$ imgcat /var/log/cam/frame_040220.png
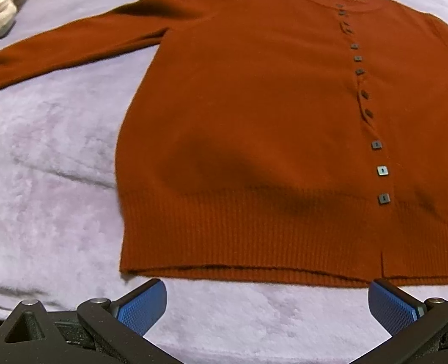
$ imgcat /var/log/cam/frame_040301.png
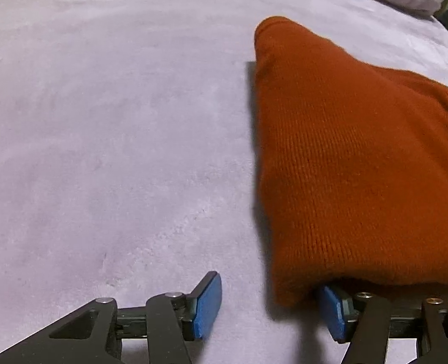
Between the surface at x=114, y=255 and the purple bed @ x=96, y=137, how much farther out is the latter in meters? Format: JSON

{"answer_m": 0.058}

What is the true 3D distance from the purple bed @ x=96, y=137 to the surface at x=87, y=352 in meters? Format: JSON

{"answer_m": 0.178}

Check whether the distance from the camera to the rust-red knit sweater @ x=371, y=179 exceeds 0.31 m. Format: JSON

{"answer": false}

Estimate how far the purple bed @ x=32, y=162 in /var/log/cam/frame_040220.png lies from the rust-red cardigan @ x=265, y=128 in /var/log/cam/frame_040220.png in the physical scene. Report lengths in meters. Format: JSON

{"answer_m": 0.242}

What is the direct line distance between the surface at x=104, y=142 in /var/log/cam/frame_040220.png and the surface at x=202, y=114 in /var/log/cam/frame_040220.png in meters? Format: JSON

{"answer_m": 0.101}

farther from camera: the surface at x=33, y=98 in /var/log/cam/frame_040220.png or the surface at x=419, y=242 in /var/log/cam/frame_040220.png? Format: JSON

{"answer": "surface at x=33, y=98 in /var/log/cam/frame_040220.png"}

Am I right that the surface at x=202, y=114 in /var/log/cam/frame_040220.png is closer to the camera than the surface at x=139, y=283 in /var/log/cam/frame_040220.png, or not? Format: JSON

{"answer": false}

